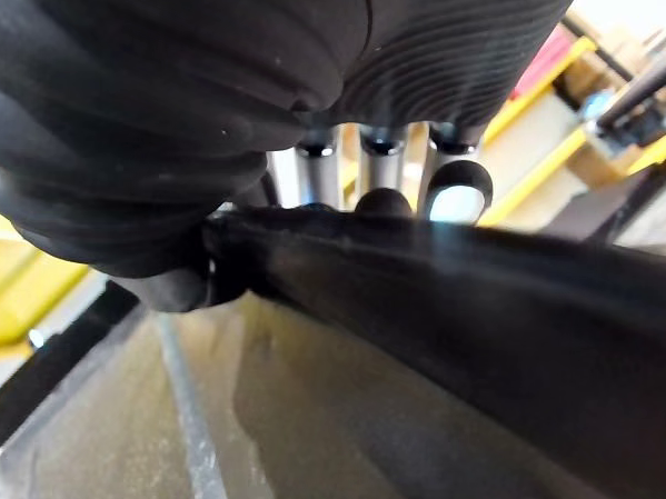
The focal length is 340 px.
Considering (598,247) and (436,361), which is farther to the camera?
(436,361)

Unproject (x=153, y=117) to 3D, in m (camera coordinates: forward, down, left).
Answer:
(0.055, -0.022, 0.029)

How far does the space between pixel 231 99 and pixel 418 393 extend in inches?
3.30

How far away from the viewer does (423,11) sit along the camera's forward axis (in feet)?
0.215

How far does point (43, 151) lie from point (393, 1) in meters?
0.069

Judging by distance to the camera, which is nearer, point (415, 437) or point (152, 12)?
point (152, 12)

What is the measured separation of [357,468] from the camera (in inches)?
3.46

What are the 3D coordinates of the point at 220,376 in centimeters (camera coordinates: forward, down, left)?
(13.2, 5.1, 4.5)

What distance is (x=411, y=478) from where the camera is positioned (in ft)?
0.248

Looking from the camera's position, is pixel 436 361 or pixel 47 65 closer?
pixel 47 65

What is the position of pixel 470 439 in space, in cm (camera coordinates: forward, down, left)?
(7.7, 4.4, -3.2)

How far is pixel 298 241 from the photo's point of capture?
0.087 meters

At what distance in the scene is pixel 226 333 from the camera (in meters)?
0.136

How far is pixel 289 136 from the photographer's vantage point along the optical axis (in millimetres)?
69

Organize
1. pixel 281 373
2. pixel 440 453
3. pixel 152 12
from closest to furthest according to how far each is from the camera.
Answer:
1. pixel 152 12
2. pixel 440 453
3. pixel 281 373

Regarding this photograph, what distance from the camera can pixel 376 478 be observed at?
8.2 centimetres

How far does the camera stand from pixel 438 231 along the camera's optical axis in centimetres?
6.0

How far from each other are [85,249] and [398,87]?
0.083 meters

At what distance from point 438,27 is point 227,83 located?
0.147 ft

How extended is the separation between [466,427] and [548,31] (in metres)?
0.096

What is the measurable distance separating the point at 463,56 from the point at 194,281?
0.303 feet

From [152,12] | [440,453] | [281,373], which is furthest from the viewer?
[281,373]

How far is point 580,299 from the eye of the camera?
0.181 feet
